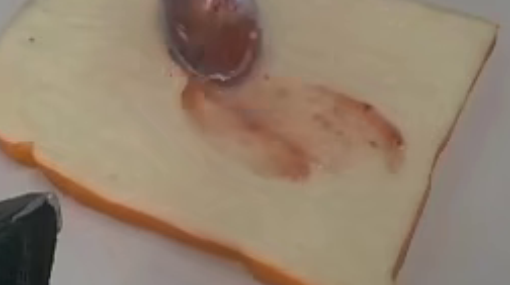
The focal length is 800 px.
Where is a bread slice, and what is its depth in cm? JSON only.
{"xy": [294, 172], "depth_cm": 21.3}
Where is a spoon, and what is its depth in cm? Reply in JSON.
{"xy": [209, 5], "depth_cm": 23.2}
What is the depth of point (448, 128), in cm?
22.4
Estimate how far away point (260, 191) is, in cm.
20.9
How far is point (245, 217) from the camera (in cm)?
20.4
